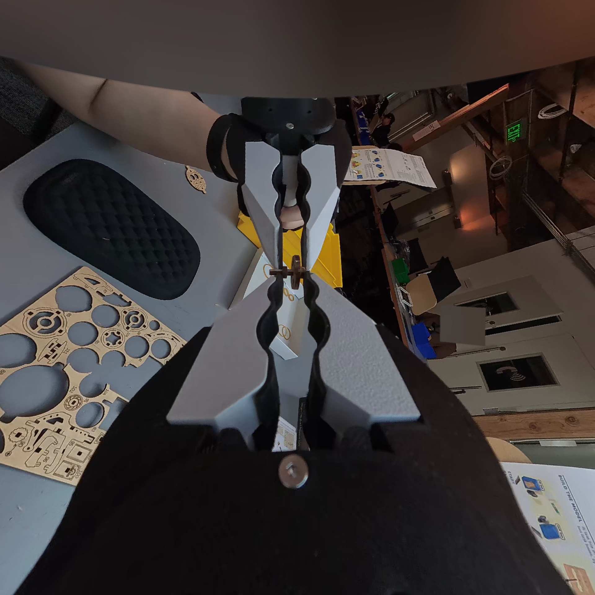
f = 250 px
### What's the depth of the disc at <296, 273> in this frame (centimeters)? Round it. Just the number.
15

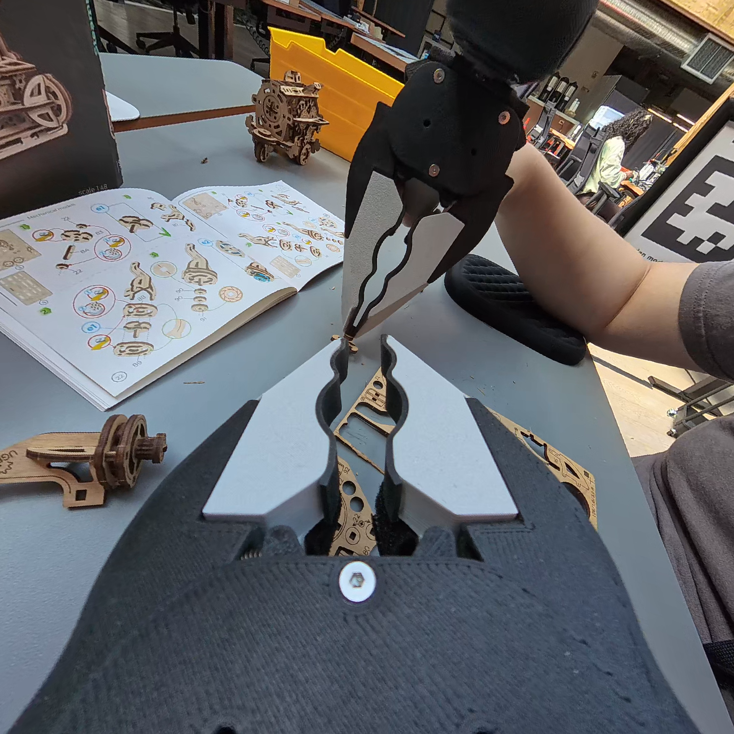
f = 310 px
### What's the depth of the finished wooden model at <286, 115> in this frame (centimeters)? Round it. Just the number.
36

